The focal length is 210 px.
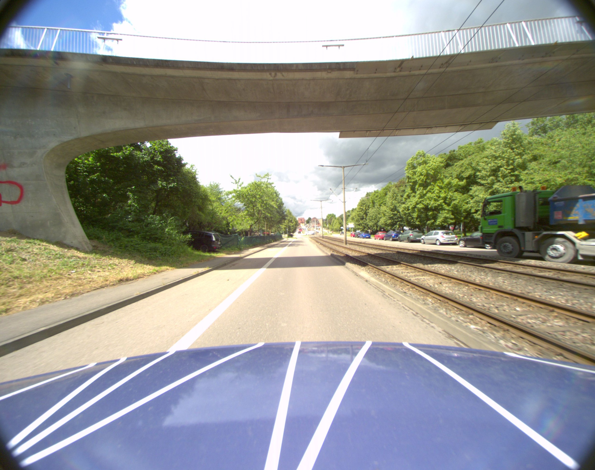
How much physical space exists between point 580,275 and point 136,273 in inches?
590

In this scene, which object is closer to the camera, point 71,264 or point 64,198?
point 71,264

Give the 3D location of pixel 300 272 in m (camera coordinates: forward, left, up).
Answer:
(9.28, -0.09, -1.57)

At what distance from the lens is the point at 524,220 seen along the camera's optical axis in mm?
8900

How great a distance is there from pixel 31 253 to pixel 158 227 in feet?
19.5

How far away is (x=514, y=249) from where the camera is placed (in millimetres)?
9389

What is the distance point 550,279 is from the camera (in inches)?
251

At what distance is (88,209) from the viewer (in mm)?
13621

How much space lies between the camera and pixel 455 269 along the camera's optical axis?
7.92 meters

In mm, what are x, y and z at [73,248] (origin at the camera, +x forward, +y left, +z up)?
(8971, 9659, -496)

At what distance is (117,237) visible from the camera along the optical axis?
11998 mm

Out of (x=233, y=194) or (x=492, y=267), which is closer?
(x=492, y=267)

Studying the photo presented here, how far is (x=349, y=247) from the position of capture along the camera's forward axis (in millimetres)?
21998

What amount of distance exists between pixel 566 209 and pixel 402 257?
6.77 metres

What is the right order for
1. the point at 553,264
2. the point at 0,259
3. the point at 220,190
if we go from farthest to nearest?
the point at 220,190 → the point at 553,264 → the point at 0,259

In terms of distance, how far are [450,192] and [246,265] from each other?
1073 inches

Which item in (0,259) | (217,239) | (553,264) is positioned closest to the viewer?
(0,259)

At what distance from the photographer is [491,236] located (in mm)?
10313

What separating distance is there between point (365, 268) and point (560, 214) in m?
8.57

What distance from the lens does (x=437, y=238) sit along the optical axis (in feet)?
67.0

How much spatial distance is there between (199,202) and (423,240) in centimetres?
2324

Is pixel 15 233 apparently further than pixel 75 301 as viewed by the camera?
Yes

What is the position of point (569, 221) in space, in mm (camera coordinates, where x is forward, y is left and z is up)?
(7529, -9776, 573)
